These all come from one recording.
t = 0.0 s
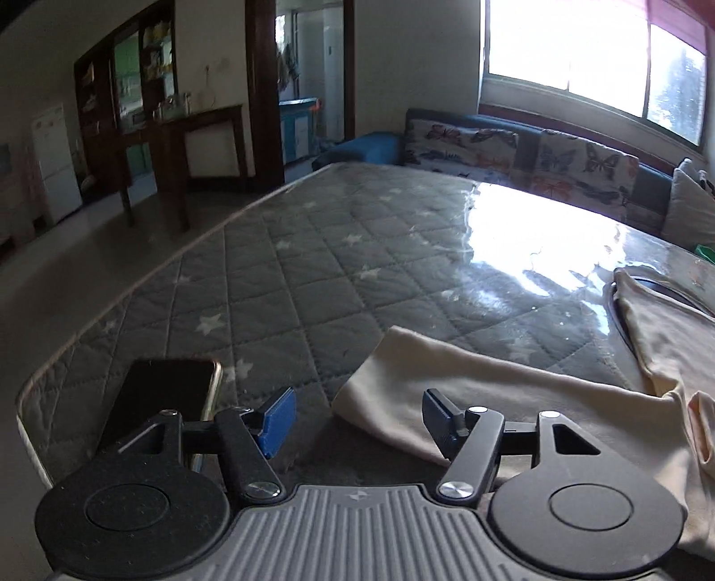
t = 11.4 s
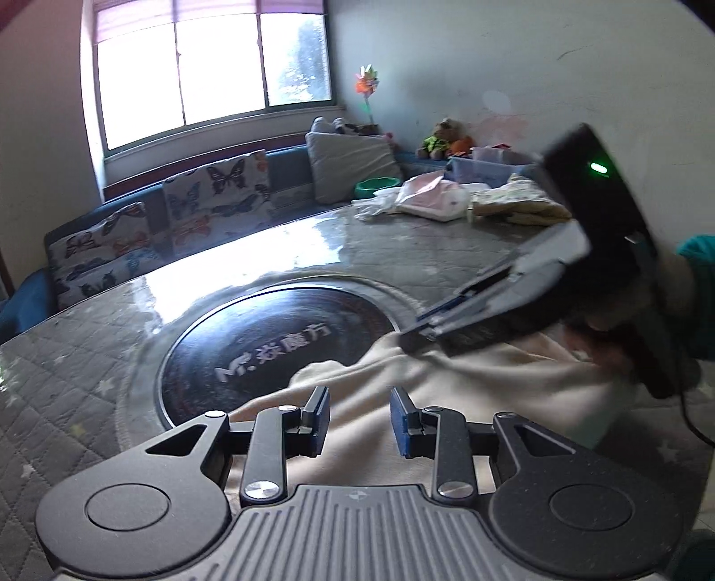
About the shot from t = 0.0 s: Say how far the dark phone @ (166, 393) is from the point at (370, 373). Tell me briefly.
About 12.9 cm.

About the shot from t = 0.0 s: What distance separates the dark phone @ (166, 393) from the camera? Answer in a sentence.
The depth is 17.8 cm.

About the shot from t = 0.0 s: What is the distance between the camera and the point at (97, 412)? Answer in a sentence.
I'd say 17.4 cm.

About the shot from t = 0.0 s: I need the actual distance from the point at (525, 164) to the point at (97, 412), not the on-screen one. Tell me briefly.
194.3 cm

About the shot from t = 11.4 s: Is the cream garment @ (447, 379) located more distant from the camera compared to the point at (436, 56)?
nope

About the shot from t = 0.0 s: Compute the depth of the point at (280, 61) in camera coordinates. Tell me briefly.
Roughly 294.1 cm from the viewpoint.

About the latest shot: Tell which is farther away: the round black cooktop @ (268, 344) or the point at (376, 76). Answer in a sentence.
The point at (376, 76) is more distant.

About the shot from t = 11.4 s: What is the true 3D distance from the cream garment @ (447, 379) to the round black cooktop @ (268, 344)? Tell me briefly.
17.2 cm or so.

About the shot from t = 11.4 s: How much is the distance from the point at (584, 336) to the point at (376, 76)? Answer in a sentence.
It comes to 245.0 cm.

